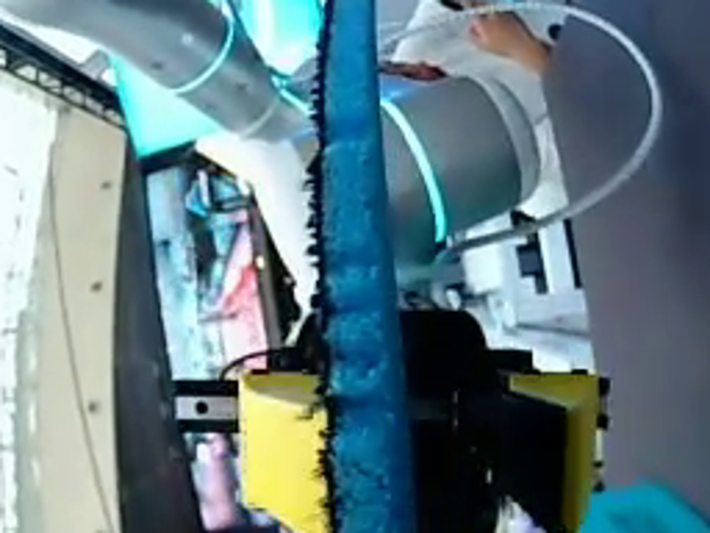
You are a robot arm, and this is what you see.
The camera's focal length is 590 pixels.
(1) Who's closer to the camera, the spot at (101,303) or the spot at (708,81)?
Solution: spot at (708,81)
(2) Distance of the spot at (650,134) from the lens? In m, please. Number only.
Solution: 0.52
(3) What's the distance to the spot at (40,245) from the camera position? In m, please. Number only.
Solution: 5.29
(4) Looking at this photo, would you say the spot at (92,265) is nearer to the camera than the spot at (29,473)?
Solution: No.
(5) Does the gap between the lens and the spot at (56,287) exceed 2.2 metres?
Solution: Yes.
